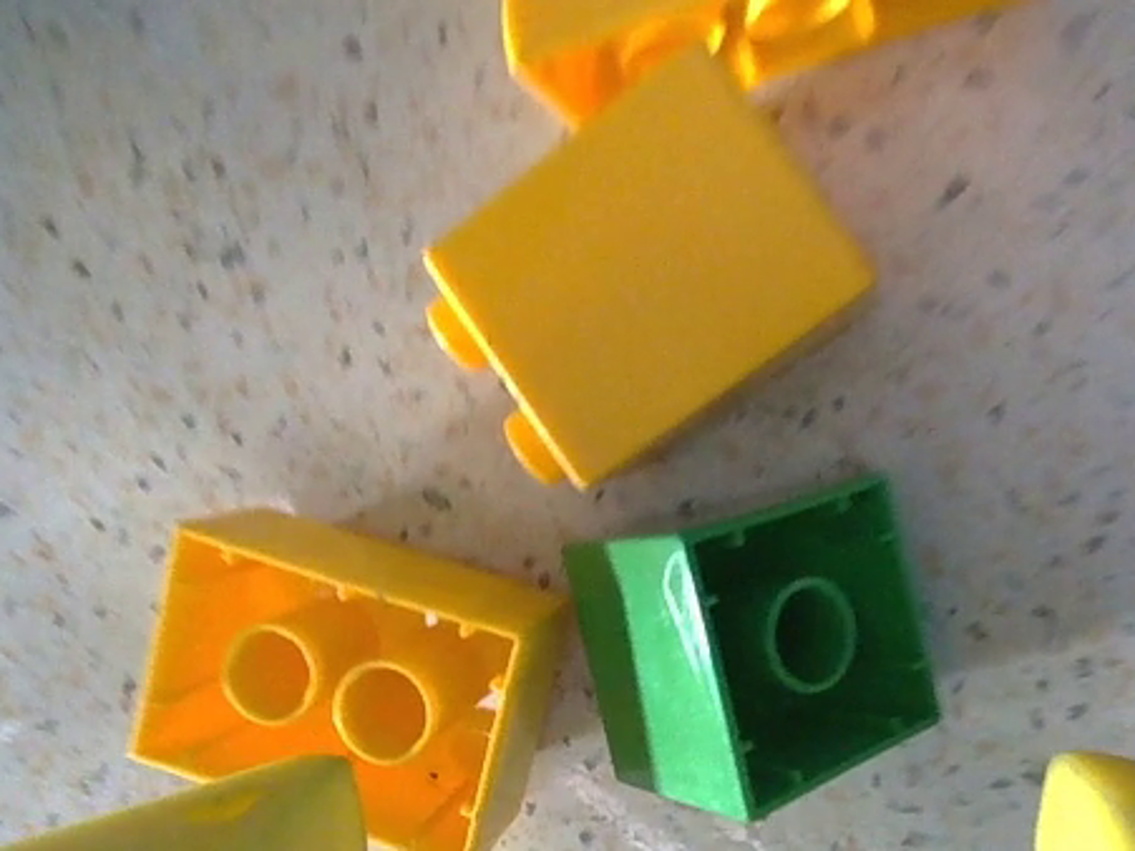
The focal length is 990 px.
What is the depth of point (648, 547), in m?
0.109
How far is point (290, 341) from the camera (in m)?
0.143
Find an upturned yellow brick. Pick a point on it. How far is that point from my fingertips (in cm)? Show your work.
Where the fingertips would meet: pixel (697, 804), depth ≈ 9.3 cm
Upturned yellow brick: pixel (341, 678), depth ≈ 12.3 cm
Forward = object depth − fingertip depth = 12.3 − 9.3 = 3.0 cm
Right of the fingertips ≈ -4.4 cm
Down from the fingertips ≈ -0.5 cm
Distance = √(forward² + right² + down²) = √(3.0² + (-4.4)² + (-0.5)²) = 5.3 cm
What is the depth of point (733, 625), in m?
0.113
